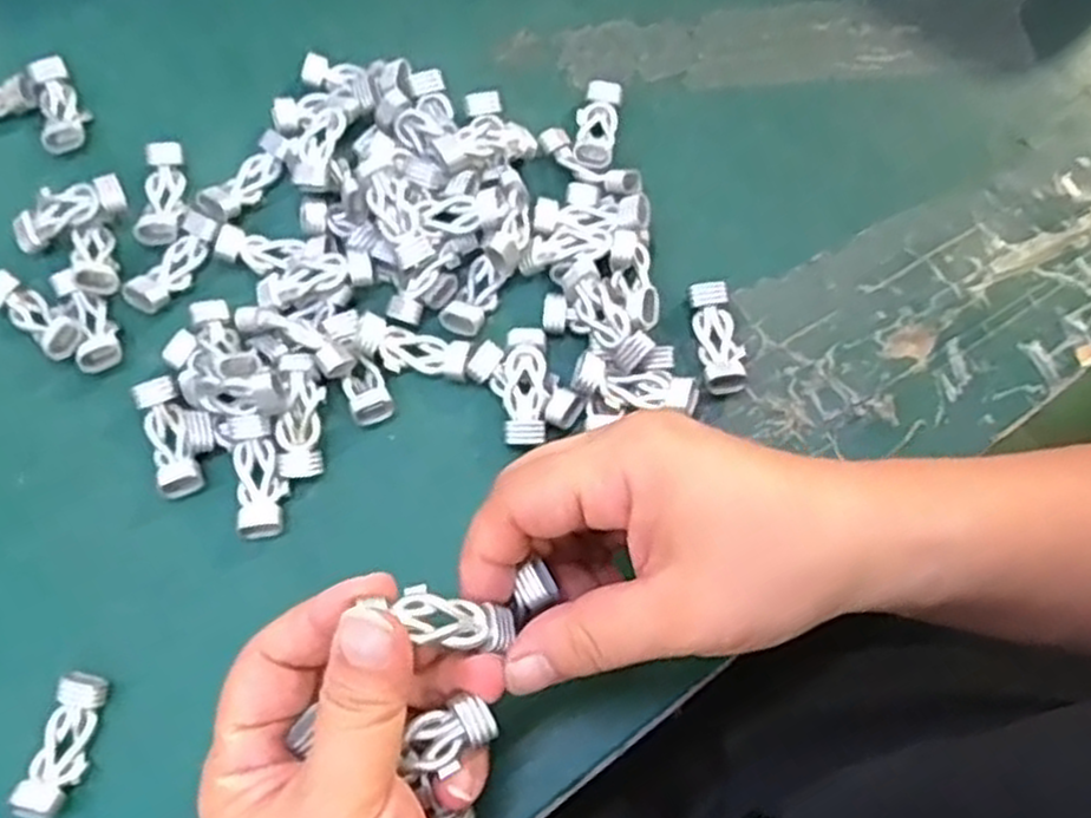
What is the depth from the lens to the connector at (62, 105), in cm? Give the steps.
Edges: (48, 56), (71, 154)
Physical size across the view ≈ 4.1 cm
Size in the image = sqrt((71 - 48)^2 + (154 - 56)^2) = 101 px
Focal length ≈ 910 px
Depth = focal length * physical size / size in the image = 910 * 4.1 / 101 = 36.9 cm
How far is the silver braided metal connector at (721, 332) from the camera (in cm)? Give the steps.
Edges: (706, 282), (729, 394)
Physical size across the view ≈ 4.3 cm
Size in the image = sqrt((729 - 706)^2 + (394 - 282)^2) = 114 px
Depth = focal length * physical size / size in the image = 910 * 4.3 / 114 = 34.3 cm
